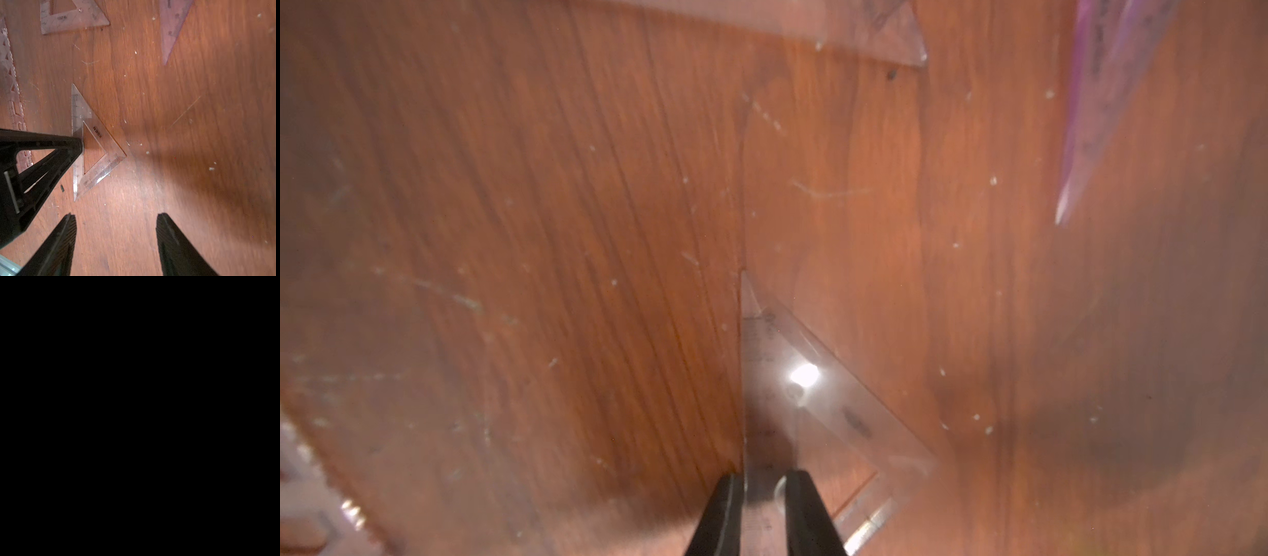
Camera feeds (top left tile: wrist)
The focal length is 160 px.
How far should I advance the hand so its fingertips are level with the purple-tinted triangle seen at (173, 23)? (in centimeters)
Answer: 5.9 cm
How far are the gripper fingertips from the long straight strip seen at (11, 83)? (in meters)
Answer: 0.208 m
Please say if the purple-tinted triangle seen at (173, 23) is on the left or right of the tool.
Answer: Right
